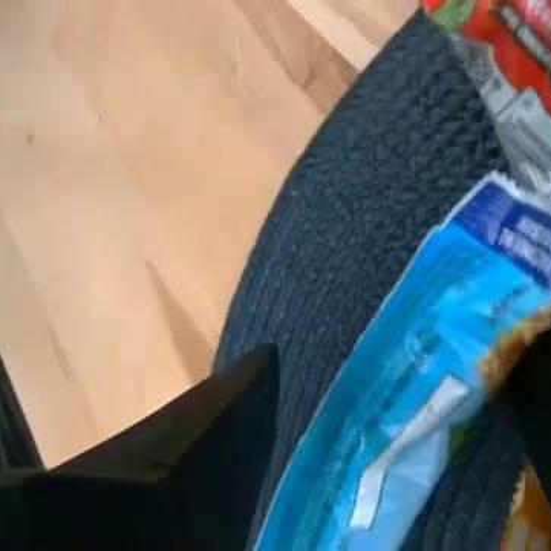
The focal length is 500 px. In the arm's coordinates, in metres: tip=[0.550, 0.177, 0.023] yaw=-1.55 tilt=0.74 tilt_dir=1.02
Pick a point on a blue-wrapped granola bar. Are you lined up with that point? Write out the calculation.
Blue-wrapped granola bar: at (441, 381)
Where the gripper would land if it went straight down: (393, 361)
Error right in the image ≈ 0.017 m
Error up in the image ≈ -0.001 m
Image right, in the arm's axes = (cos(yaw), sin(yaw)) = (cos(-1.55), sin(-1.55)) = (0.021, -1.000)
Image up, in the arm's axes = (-sin(yaw), cos(yaw)) = (1.000, 0.021)
Move = error right × image right + error up × image up = 0.017 × (0.021, -1.000) + (-0.001) × (1.000, 0.021) = (-0.001, -0.017) m
Goal = tip + move = (0.550, 0.177) + (-0.001, -0.017) = (0.549, 0.160) m
Length of the move = √((-0.001)² + (-0.017)²) = 0.017 m
Lined up (within 0.02 m)? 0.017 < 0.02, so yes
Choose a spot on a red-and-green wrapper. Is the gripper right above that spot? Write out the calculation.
Red-and-green wrapper: at (542, 37)
Where the gripper would land if it went straight down: (393, 361)
Error right in the image ≈ 0.034 m
Error up in the image ≈ 0.059 m
Image right, in the arm's axes = (cos(yaw), sin(yaw)) = (cos(-1.55), sin(-1.55)) = (0.021, -1.000)
Image up, in the arm's axes = (-sin(yaw), cos(yaw)) = (1.000, 0.021)
Move = error right × image right + error up × image up = 0.034 × (0.021, -1.000) + 0.059 × (1.000, 0.021) = (0.060, -0.033) m
Goal = tip + move = (0.550, 0.177) + (0.060, -0.033) = (0.610, 0.144) m
Length of the move = √(0.060² + (-0.033)²) = 0.068 m
Lined up (within 0.02 m)? 0.068 ≥ 0.02, so no
